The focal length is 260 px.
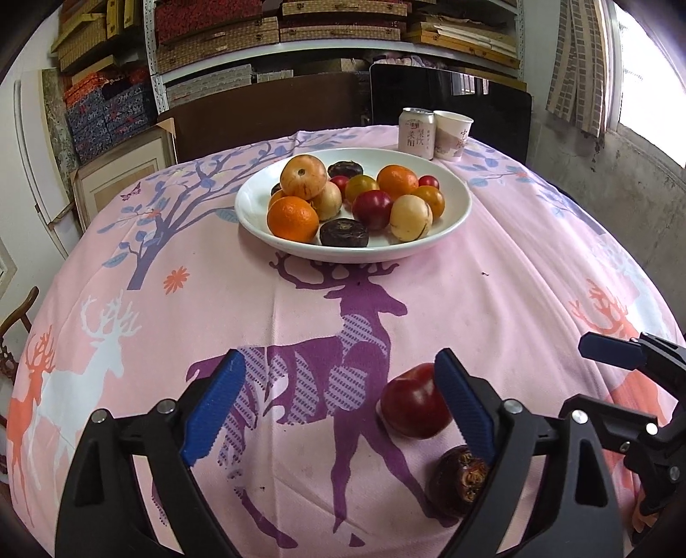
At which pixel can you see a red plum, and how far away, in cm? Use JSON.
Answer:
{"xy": [371, 208], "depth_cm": 22.5}

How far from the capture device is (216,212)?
0.30 meters

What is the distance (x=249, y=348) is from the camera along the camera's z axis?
0.17 meters

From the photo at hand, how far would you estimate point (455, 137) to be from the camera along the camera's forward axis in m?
0.37

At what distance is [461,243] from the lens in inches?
9.60

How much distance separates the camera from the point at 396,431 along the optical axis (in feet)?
0.40

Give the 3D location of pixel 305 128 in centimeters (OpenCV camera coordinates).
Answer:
(-14.4, -67.1, 99.9)

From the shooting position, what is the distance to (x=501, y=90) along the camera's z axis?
0.87m

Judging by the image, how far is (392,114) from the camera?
946 millimetres

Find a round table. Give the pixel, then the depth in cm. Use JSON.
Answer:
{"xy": [537, 301], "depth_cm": 18.4}

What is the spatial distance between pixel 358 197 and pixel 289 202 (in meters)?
0.06

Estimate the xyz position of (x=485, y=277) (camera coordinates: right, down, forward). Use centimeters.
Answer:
(13.1, -0.5, 20.9)

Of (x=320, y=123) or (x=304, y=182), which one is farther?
(x=320, y=123)

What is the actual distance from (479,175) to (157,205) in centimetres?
53.1

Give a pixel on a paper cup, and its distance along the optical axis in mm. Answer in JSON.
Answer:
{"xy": [453, 134], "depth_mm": 367}

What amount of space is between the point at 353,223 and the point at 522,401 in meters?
0.19

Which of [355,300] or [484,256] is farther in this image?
[484,256]

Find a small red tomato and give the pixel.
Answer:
[427,181]

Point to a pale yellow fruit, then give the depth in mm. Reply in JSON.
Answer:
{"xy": [410, 216], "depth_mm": 207}

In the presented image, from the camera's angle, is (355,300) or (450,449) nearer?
(450,449)

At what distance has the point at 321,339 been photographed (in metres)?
0.18

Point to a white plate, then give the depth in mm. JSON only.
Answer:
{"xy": [258, 201], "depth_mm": 282}

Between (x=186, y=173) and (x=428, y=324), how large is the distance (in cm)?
50.7
